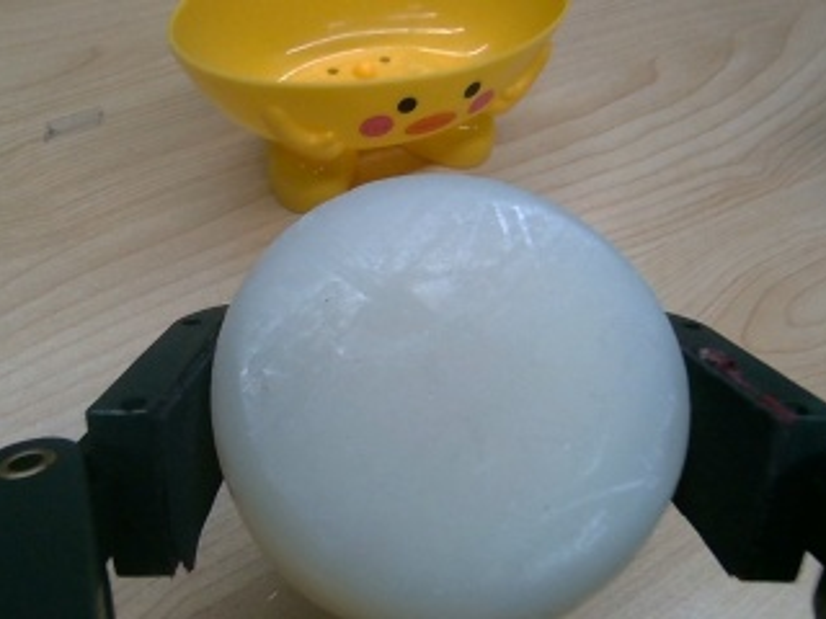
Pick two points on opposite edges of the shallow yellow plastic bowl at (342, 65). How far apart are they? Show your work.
True span ≈ 10.0 cm
Edges: (189, 74), (525, 74)
Apparent span = 525 − 189 = 336 px
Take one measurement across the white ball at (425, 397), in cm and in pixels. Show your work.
True span ≈ 5.9 cm
Edges: (212, 397), (685, 397)
Apparent span = 685 − 212 = 473 px
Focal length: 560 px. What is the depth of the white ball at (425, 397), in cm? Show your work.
Depth = focal length × true span / apparent span = 560 × 5.9 / 473 = 7.0 cm
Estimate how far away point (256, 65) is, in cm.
18.5
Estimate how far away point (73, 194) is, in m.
0.190
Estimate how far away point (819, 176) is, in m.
0.228
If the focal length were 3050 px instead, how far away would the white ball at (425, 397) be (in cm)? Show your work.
Depth = focal length × true span / apparent span = 3050 × 5.9 / 473 = 38.0 cm
